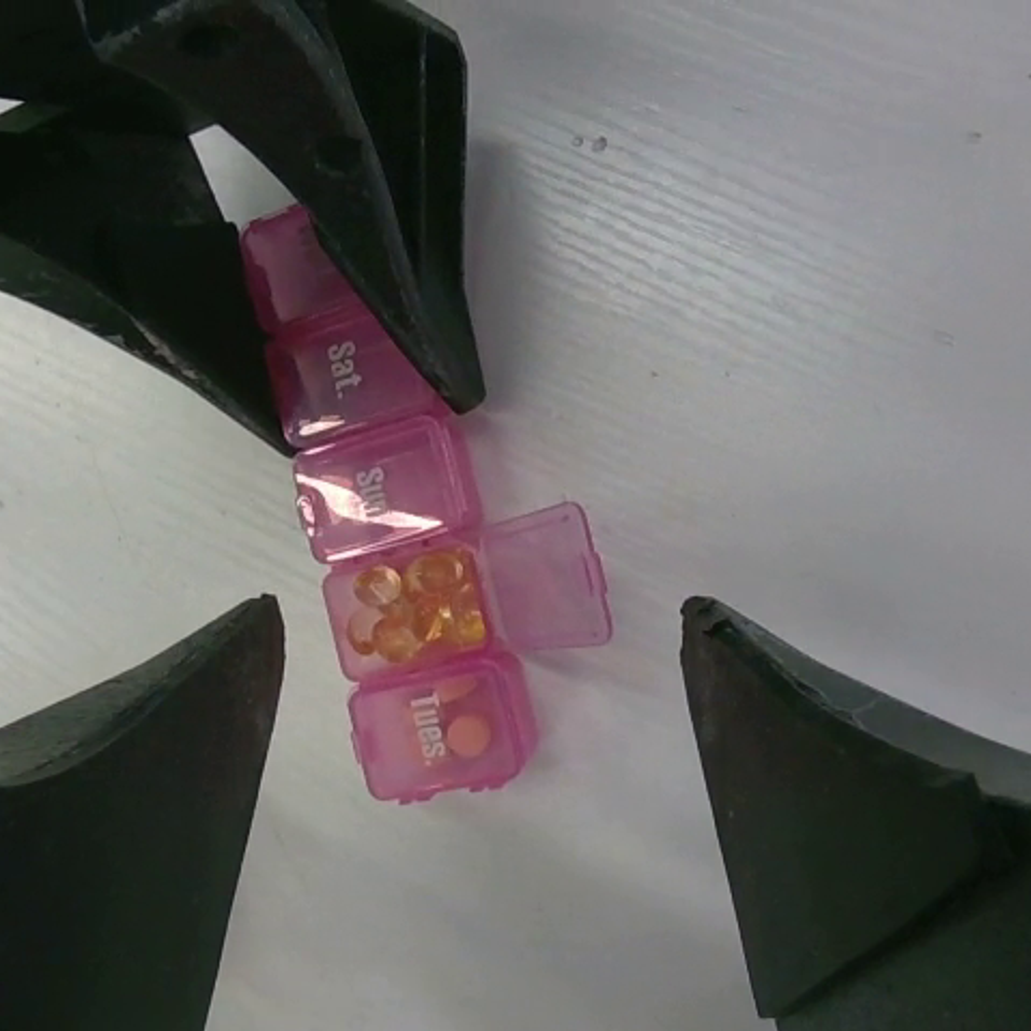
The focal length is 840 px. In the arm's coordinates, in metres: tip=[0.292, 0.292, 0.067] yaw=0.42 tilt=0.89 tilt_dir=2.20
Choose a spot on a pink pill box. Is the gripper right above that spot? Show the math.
Pink pill box: pixel (444, 730)
Spot straight below the gripper: (533, 585)
Error right in the image ≈ -0.018 m
Error up in the image ≈ -0.033 m
Image right, in the arm's axes = (cos(yaw), sin(yaw)) = (cos(0.42), sin(0.42)) = (0.913, 0.408)
Image up, in the arm's axes = (-sin(yaw), cos(yaw)) = (-0.408, 0.913)
Move = error right × image right + error up × image up = -0.018 × (0.913, 0.408) + (-0.033) × (-0.408, 0.913) = (-0.003, -0.037) m
Target = tip + move = (0.292, 0.292) + (-0.003, -0.037) = (0.289, 0.255) m
Distance to move = √((-0.003)² + (-0.037)²) = 0.037 m
Lined up (within 0.02 m)? 0.037 ≥ 0.02, so no
